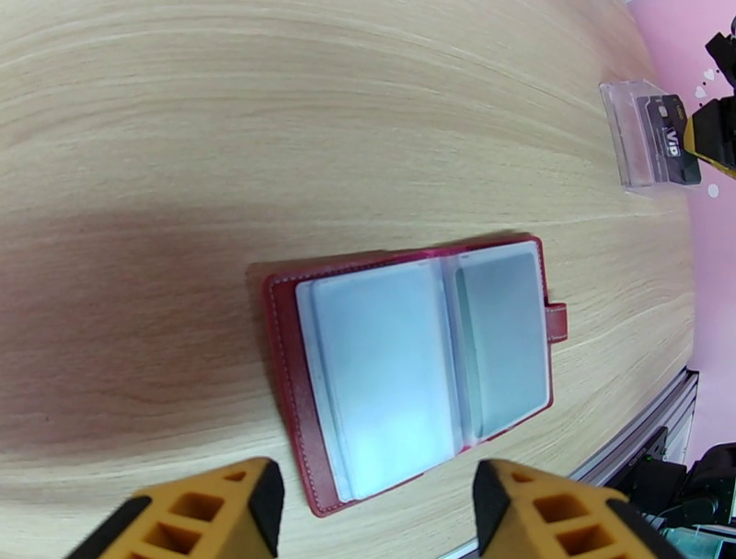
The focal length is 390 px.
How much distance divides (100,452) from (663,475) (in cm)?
46.3

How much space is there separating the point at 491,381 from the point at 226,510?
146mm

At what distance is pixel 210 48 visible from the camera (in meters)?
0.127

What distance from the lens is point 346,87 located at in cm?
15.7

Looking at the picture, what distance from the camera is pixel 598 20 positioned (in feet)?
1.003

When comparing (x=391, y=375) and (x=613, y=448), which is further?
(x=613, y=448)

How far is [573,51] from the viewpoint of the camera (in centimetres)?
25.8

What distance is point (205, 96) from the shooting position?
12.8 centimetres

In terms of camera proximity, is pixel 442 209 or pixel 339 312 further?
pixel 442 209

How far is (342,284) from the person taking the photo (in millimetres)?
146

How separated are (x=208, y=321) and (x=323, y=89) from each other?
10.7 centimetres

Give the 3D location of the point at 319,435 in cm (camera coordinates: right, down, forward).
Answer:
(-2.0, 5.8, 14.3)

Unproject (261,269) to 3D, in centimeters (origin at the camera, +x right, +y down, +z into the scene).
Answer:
(-4.1, -0.7, 14.1)

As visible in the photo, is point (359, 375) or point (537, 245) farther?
point (537, 245)

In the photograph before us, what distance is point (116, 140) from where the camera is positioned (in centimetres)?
11.2

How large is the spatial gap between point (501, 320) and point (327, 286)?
90 mm

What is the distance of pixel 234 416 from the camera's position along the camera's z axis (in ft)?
0.442

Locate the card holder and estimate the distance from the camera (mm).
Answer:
[413, 359], 161 mm
